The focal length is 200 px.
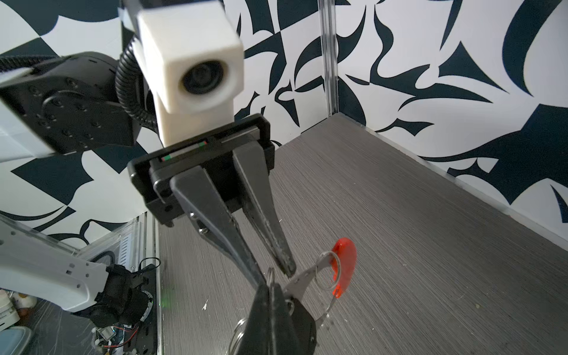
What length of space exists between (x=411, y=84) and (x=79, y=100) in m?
0.595

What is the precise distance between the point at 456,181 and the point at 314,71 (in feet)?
1.632

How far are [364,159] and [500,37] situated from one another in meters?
0.308

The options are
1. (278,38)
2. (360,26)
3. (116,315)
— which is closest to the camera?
(116,315)

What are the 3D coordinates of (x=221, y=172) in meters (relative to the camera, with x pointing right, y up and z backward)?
(-0.036, 0.004, -0.143)

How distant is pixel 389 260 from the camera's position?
0.386m

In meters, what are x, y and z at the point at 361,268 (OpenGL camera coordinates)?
(0.178, -0.165, -0.393)

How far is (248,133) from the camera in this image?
0.155 meters

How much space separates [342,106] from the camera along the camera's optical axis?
739 mm

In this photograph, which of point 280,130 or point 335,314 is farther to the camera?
point 280,130

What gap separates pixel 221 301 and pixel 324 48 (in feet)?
2.388

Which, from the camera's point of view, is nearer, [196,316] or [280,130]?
[196,316]

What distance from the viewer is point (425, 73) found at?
43.1 cm

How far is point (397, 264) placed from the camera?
379 mm

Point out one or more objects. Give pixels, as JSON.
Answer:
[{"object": "small silver keyring", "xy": [271, 277]}]

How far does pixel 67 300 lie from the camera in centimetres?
33.5

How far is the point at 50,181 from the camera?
1.720 ft

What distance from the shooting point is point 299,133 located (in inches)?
31.27
